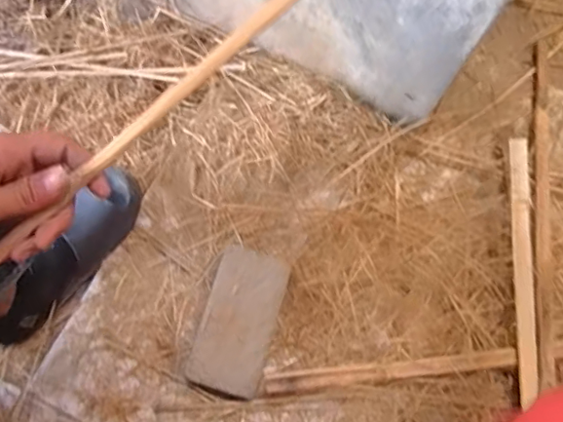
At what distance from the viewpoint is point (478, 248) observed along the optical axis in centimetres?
90.8

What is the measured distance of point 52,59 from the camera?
94.8 cm

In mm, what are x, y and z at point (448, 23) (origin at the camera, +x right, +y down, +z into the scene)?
(220, -247, 739)

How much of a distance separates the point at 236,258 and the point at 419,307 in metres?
0.29

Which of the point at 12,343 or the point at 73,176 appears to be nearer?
the point at 73,176

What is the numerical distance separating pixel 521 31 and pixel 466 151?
307 millimetres

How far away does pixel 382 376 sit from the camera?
2.548 feet

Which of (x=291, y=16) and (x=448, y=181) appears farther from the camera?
(x=448, y=181)

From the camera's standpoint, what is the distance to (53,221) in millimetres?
359

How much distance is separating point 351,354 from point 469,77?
1.895ft

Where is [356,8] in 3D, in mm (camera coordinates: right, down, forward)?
(105, -288, 789)

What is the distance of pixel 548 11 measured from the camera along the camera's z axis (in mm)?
1110

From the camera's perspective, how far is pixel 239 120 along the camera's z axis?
3.113 feet

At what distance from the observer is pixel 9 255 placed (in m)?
0.36

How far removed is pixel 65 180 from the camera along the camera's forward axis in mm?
344

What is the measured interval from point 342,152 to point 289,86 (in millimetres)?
149

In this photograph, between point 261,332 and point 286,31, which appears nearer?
point 261,332

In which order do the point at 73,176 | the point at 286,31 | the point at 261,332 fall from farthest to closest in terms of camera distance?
1. the point at 286,31
2. the point at 261,332
3. the point at 73,176

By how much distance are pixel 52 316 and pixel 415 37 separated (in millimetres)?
687

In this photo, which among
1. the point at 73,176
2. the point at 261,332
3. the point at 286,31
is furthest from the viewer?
the point at 286,31

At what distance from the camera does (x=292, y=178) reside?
0.93m

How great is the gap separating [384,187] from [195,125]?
0.34 meters

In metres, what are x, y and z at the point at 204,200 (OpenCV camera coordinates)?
(-0.128, -0.018, 0.893)
